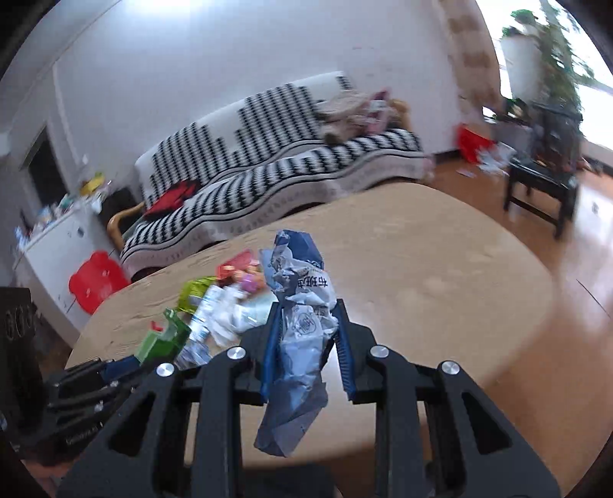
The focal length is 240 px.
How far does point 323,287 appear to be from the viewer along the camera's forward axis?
11.6cm

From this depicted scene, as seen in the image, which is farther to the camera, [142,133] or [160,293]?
[142,133]

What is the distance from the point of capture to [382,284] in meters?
0.322

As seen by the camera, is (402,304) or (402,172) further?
(402,172)

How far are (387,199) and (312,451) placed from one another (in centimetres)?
51.7

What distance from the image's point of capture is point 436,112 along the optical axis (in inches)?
60.02

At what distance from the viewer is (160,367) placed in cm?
6.4

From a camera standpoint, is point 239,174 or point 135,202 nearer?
point 239,174

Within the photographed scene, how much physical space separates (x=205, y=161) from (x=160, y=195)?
1.306 feet

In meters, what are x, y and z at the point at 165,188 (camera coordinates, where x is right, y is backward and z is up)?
(-0.959, -1.337, 0.426)

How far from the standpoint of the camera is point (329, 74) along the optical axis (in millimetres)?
1241

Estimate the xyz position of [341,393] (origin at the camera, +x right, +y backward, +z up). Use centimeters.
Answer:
(3.5, -21.3, -14.8)

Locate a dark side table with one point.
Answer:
(540, 183)

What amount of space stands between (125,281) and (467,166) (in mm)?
2631

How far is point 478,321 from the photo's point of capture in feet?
0.703

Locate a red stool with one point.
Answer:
[96,279]

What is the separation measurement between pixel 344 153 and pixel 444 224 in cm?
67.0

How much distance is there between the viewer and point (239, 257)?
0.464m

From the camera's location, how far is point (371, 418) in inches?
7.05
